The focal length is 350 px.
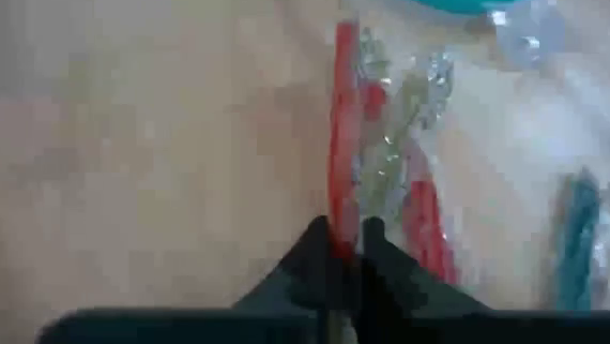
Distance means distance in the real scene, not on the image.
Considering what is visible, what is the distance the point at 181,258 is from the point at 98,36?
8.4 centimetres

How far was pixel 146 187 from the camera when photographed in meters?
0.10

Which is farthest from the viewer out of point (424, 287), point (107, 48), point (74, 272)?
point (107, 48)

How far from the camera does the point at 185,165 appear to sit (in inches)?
4.30

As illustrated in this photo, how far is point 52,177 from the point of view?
0.324 ft

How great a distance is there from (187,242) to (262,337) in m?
0.06

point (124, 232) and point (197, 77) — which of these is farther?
point (197, 77)

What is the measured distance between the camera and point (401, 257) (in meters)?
0.08

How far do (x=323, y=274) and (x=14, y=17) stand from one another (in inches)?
4.98

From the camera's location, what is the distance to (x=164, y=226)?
93mm

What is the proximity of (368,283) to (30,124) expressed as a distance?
10.6 centimetres

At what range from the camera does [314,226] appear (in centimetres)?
9.6

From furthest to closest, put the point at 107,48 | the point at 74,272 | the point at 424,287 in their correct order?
the point at 107,48 > the point at 74,272 > the point at 424,287

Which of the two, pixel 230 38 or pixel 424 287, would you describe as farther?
pixel 230 38

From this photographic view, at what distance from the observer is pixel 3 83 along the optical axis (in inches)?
4.11

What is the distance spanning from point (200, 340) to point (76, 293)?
0.07 meters

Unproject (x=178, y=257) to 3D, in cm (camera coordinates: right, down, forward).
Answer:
(-3.3, 2.2, 9.0)

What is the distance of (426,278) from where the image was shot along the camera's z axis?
0.07m

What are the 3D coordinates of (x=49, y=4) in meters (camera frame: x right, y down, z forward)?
(-0.085, -0.056, 0.117)

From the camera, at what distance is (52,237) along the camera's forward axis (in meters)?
0.09

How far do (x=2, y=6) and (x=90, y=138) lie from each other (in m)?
0.05

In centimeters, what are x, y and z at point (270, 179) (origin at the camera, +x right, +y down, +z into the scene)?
(-1.1, 0.3, 11.4)
